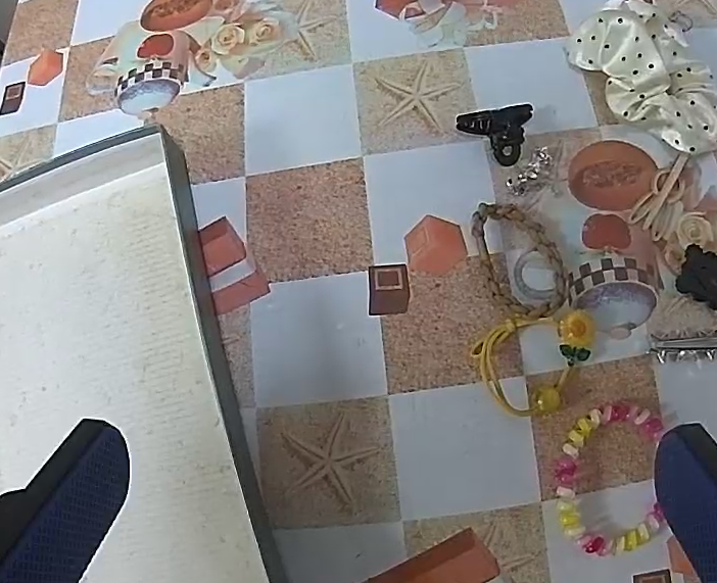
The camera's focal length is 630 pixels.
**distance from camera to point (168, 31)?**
Roughly 38.1 centimeters from the viewpoint.

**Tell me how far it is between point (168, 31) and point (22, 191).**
My estimate is 14.3 centimeters.

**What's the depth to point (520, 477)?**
Approximately 28.5 centimeters.

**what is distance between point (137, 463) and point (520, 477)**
About 19.2 centimeters, straight-line.

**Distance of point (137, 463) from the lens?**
Depth: 30.6 centimeters.

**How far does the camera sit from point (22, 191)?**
33.5 centimeters or so.

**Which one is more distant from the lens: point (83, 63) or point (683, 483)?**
Looks like point (83, 63).

